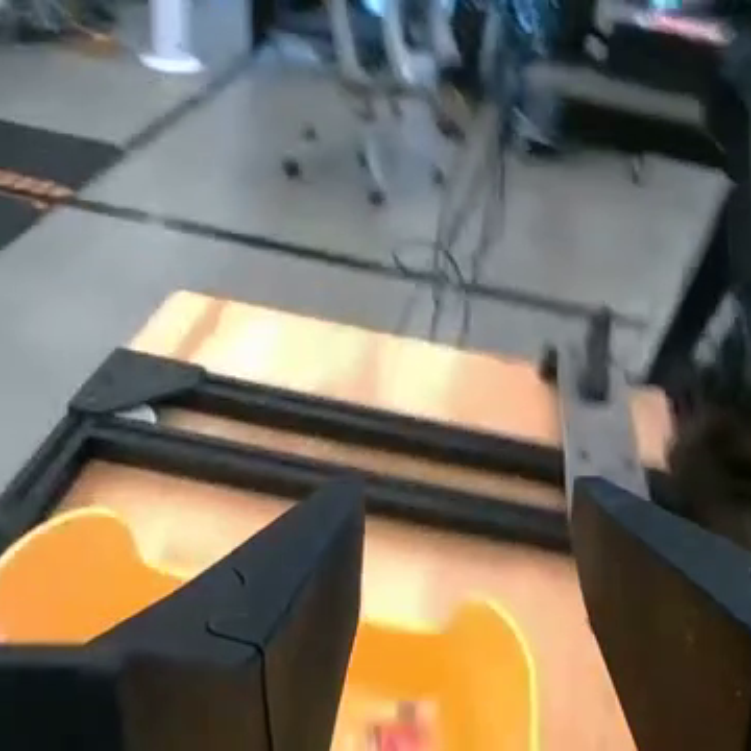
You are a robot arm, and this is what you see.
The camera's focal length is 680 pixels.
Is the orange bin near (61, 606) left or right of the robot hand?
left
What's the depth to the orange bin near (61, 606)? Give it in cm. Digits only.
26.0
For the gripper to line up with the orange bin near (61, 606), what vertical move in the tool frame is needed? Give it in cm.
11.5 down
